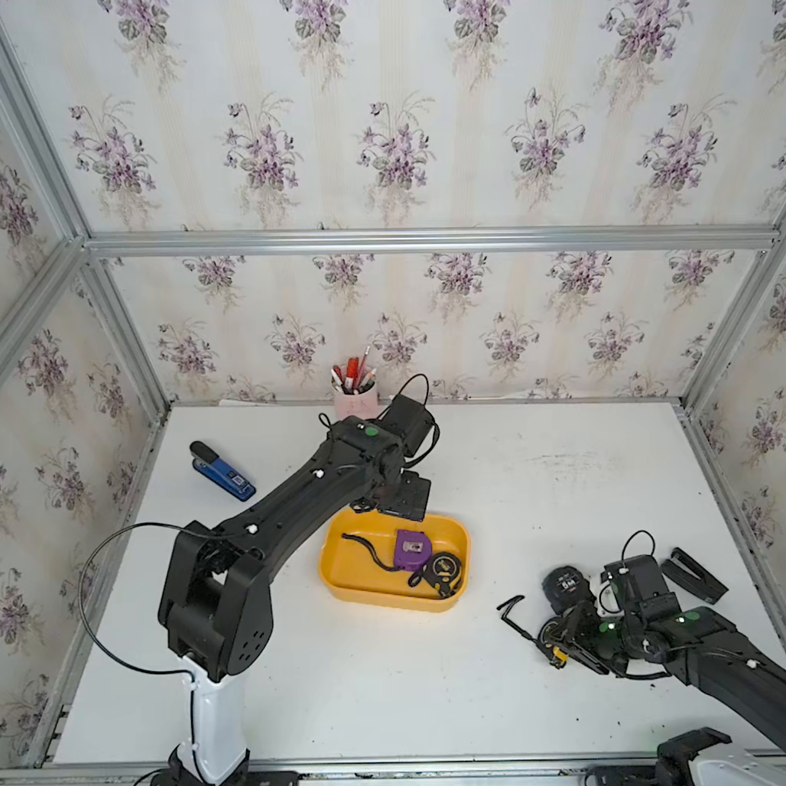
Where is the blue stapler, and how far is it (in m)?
(210, 466), 1.080 m
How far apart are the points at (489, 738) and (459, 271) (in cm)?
79.2
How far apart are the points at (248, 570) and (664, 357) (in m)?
1.04
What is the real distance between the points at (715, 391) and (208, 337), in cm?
107.9
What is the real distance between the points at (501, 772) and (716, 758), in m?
0.29
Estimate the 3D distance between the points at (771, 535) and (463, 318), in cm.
71.0
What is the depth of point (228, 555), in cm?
51.9
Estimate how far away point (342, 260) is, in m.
1.02
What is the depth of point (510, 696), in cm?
84.1
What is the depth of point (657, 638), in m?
0.63
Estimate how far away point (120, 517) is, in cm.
110.0
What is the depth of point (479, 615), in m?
0.92
